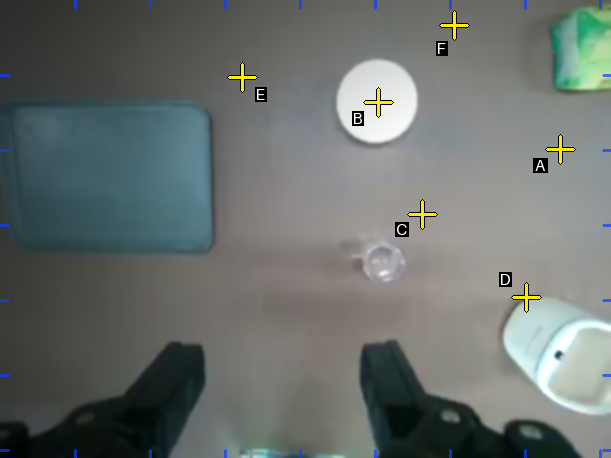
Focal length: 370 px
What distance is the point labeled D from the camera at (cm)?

63.4

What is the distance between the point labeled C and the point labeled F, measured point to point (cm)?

29.7

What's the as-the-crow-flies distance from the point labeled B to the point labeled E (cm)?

22.0

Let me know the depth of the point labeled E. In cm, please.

58.7

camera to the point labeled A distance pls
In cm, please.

59.3

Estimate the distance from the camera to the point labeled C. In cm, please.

61.5

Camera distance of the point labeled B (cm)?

55.6

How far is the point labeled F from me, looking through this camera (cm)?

56.7

